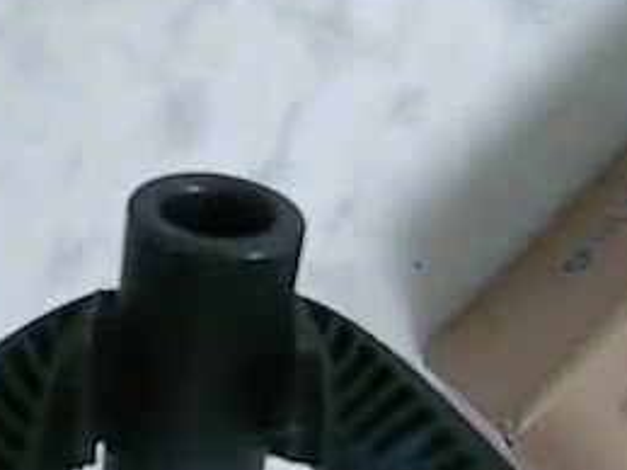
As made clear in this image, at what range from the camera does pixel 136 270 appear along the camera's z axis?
0.398 ft

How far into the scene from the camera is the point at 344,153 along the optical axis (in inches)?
9.92

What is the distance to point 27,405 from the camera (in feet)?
0.360

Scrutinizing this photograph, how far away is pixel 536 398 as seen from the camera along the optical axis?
21.5 cm

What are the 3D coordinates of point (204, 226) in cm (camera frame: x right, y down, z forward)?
(-1.3, -0.1, 13.5)

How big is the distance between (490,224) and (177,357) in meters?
0.152

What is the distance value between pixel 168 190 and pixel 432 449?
45 millimetres

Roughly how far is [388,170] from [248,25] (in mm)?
47

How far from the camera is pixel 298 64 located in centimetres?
24.7

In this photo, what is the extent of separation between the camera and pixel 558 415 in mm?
269

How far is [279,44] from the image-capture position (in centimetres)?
24.5

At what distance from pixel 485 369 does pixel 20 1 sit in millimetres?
127

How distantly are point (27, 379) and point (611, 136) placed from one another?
18.4cm

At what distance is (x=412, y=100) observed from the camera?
9.96 inches

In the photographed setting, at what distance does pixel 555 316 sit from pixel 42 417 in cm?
14.4

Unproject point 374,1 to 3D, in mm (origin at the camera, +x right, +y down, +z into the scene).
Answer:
(14, -53, 248)

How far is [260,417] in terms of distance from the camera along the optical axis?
5.07 inches

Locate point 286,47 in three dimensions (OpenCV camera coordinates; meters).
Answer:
(-0.006, -0.043, 0.246)
